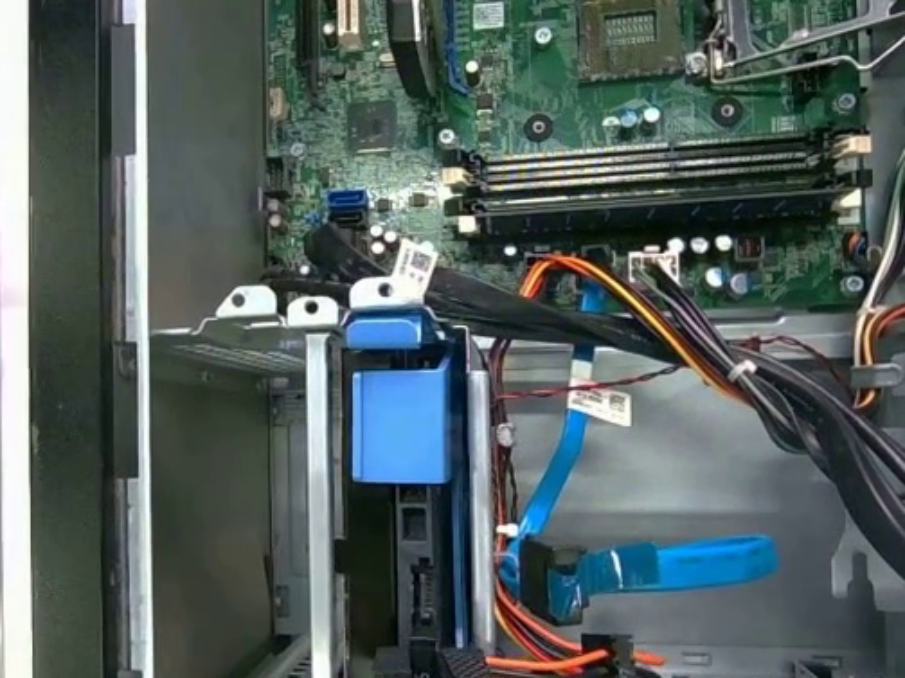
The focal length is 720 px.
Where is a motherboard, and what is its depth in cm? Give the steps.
Position in the image: (504, 117)
Edge pixels: (268, 137), (866, 137)
Size in the image = 866 − 268 = 598 px
Actual size ≈ 23.8 cm
Depth = focal length × actual size ÷ size in the image = 720 × 23.8 ÷ 598 = 28.7 cm
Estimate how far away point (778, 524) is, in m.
0.296
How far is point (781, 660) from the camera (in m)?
0.292
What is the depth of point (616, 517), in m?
0.308
